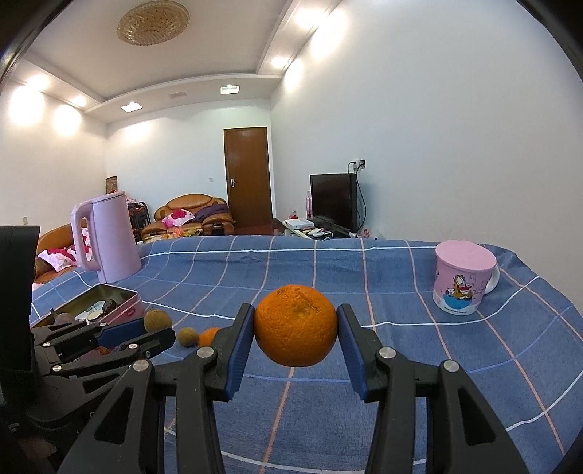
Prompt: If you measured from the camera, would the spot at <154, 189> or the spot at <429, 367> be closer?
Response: spot at <429, 367>

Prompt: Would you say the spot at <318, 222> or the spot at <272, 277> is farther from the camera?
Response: spot at <318, 222>

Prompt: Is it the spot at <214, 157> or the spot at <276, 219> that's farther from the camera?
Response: spot at <276, 219>

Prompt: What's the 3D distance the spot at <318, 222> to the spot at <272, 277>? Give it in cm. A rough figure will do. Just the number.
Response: 178

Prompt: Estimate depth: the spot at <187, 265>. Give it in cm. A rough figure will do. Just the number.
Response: 46

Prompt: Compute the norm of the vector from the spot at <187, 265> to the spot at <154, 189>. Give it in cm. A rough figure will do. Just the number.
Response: 416

